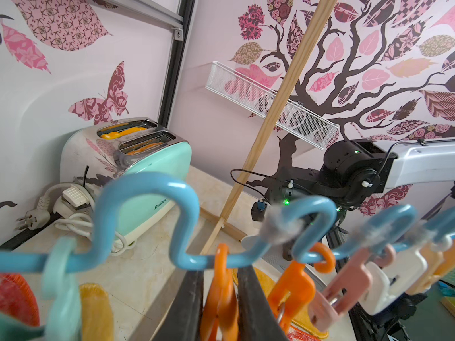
1. I need to know whether the orange clothespin at [221, 313] is less than 0.43in from the hand's fingertips.
nope
